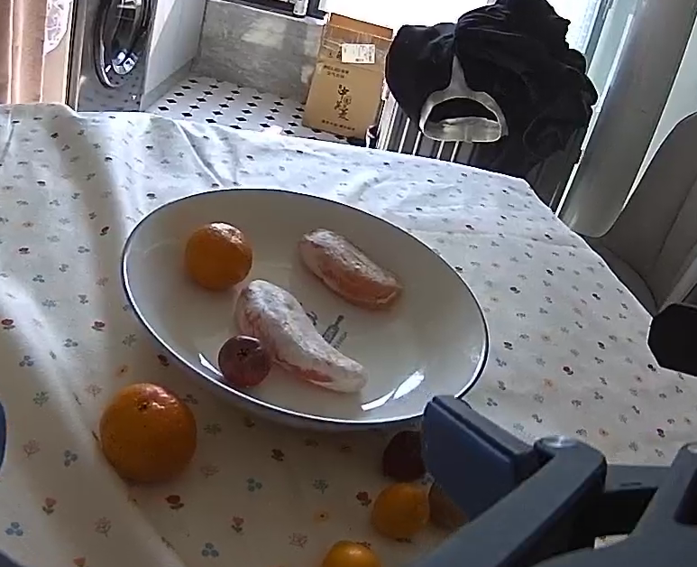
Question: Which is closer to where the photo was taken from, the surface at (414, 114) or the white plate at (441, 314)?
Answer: the white plate at (441, 314)

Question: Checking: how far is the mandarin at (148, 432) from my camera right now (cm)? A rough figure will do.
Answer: 27 cm

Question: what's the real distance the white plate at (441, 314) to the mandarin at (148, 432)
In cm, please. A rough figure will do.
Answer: 21 cm

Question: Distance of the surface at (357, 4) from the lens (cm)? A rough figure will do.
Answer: 285 cm

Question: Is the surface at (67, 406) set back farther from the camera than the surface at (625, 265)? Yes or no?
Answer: no

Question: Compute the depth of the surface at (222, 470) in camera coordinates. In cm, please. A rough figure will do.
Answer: 30 cm

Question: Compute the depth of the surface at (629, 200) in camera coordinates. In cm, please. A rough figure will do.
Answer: 138 cm

